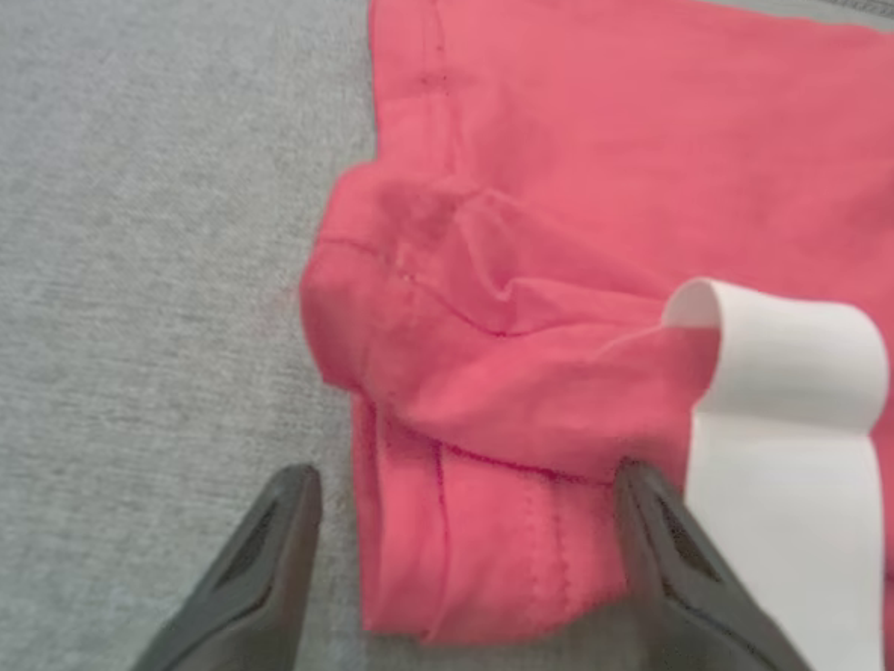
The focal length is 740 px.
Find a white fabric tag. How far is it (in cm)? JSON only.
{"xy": [786, 461], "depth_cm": 10.2}
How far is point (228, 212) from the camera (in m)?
0.15
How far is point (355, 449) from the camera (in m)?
0.11
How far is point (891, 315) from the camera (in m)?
0.15
